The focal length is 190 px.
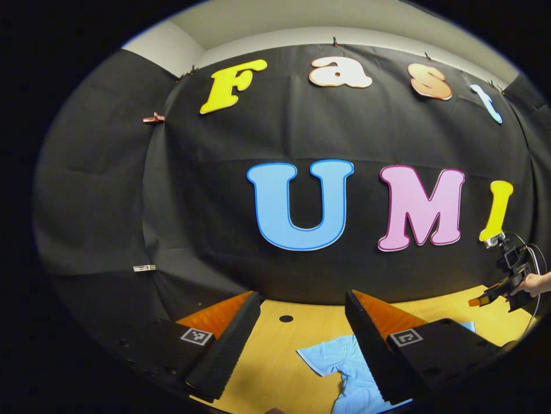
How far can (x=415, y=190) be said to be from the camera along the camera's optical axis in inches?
18.12

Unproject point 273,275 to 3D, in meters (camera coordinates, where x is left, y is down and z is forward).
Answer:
(0.015, 0.281, 0.643)

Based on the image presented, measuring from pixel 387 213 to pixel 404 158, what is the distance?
0.702 ft

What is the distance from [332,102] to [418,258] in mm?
692

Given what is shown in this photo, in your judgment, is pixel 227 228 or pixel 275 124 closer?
pixel 275 124

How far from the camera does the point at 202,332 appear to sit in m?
0.07

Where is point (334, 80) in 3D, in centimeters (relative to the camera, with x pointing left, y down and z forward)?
(-18.9, -54.1, 51.6)

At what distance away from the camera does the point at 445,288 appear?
46.6cm

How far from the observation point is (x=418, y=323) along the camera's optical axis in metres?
0.06

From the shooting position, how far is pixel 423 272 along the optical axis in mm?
488

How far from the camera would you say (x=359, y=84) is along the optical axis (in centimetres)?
50.2

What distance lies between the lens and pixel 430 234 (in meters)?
0.46

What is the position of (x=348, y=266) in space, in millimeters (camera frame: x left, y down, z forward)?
(-240, 230, 563)

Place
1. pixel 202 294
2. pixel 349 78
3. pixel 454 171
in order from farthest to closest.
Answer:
1. pixel 202 294
2. pixel 349 78
3. pixel 454 171

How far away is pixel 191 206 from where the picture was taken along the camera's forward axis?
684 millimetres

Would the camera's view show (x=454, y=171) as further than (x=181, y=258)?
No

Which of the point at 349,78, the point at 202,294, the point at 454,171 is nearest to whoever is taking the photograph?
the point at 454,171

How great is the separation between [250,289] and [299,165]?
0.57 m

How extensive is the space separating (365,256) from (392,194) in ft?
0.81

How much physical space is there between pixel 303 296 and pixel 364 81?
0.99m

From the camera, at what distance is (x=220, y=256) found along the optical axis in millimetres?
684

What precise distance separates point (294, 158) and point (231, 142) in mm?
241

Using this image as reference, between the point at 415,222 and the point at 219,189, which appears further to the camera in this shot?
the point at 219,189
